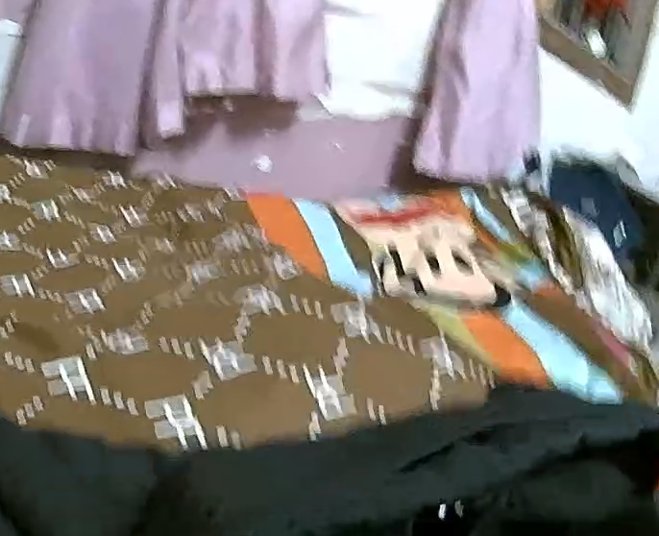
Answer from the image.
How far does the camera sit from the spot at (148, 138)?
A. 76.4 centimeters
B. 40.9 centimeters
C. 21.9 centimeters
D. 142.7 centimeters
A
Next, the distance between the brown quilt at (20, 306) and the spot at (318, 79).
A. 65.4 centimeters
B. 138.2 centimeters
A
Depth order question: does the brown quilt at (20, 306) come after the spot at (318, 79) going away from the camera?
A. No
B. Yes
A
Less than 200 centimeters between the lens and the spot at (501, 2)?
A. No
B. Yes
B
